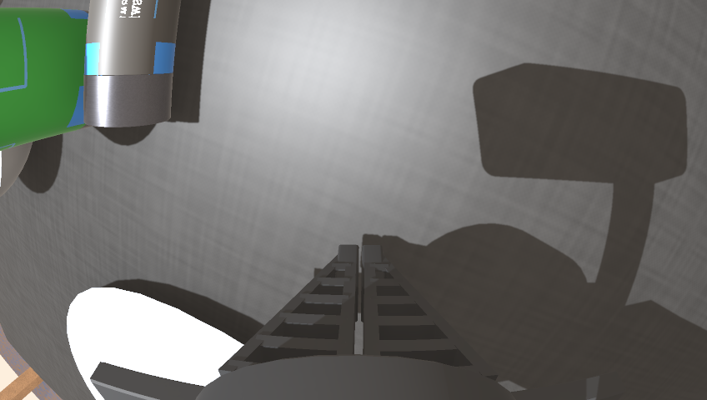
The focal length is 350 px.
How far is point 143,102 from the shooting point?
0.094 metres

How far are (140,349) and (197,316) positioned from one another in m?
0.061

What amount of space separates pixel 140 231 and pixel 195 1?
103 mm

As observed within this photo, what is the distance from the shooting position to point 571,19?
0.259 feet

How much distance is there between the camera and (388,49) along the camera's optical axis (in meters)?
0.095

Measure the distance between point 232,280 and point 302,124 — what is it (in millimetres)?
72

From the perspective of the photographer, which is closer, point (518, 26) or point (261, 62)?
point (518, 26)

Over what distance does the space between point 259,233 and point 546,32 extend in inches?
4.58

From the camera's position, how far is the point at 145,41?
86 millimetres

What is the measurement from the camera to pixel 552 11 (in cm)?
8.0

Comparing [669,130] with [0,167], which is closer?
[669,130]

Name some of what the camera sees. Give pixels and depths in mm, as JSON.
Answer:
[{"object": "battery", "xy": [129, 62], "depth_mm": 85}]

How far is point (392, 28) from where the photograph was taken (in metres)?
0.093

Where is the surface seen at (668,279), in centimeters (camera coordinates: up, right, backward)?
(-3.0, 12.0, -9.3)

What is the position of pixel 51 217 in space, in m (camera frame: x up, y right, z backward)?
(-0.011, -0.189, -0.163)

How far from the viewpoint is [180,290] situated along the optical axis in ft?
0.481

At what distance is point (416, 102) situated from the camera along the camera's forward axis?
9.8 cm
